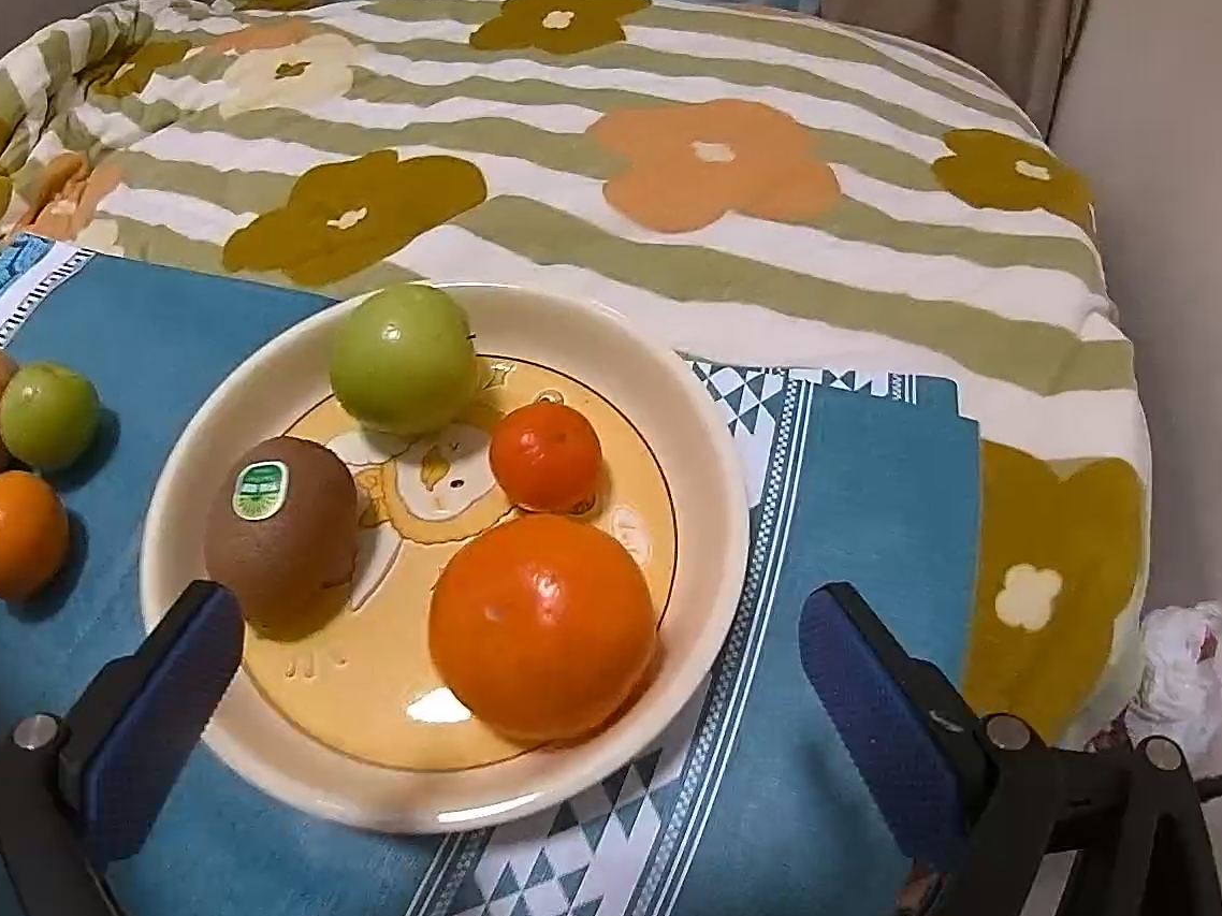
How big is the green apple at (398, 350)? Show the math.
Physical size: about 5.4 cm
Edge pixels: (384, 288), (418, 434)
Size in pixels = sqrt((418 - 384)^2 + (434 - 288)^2) = 150 px
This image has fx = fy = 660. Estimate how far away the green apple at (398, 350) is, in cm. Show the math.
Depth = focal length * physical size / size in pixels = 660 * 5.4 / 150 = 23.8 cm
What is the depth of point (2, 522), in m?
0.203
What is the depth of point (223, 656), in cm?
9.8
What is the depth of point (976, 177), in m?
0.599
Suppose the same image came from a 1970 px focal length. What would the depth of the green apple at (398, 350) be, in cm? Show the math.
Depth = focal length * physical size / size in pixels = 1970 * 5.4 / 150 = 70.9 cm
